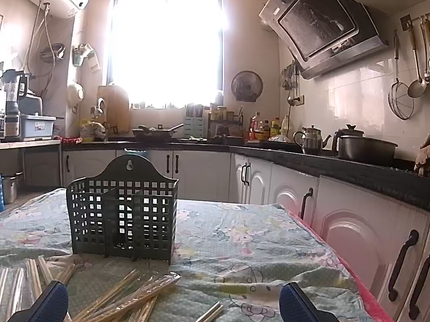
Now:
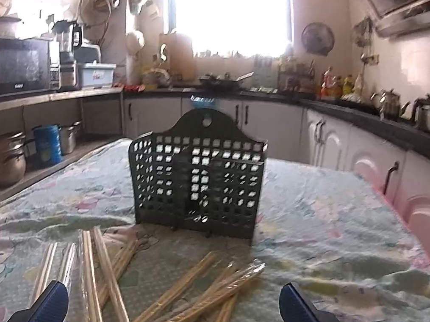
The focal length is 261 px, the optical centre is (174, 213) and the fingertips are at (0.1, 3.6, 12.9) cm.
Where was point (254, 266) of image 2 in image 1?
[170, 276]
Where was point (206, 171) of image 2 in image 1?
[130, 208]
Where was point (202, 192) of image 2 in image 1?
[127, 226]
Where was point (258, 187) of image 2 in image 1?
[172, 217]
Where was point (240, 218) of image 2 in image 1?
[159, 243]
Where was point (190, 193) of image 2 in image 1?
[118, 228]
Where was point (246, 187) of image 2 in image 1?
[162, 218]
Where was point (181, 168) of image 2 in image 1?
[109, 206]
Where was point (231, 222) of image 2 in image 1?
[152, 247]
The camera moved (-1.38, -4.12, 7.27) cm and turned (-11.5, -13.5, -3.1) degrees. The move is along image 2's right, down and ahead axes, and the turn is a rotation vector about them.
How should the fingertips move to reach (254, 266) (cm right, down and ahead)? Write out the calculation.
Match in image 1: (170, 276)
Lens distortion: small
Without the rotation = (170, 276) rotated by (11.5, 13.5, 3.1) degrees = (230, 224)
Parallax in y = 224 - 266 = -42 px
Pixels from centre = 224 - 213 = 11 px
Depth = (focal length · move down - pixels from centre · move ahead) / parallax = (261 · (-4.12) - 11 · 7.27) / (-42) = (-1075.32 - 79.97) / (-42) = -1155.29 / (-42) = 27.5 cm
Right of the camera ≈ 8.9 cm
Down from the camera ≈ 5.9 cm
Offset = (right, down, depth) - fingertips = (8.9, 5.9, 27.5) - (0.1, 3.6, 12.9) = (8.8, 2.3, 14.6) cm
Between the fingers? no
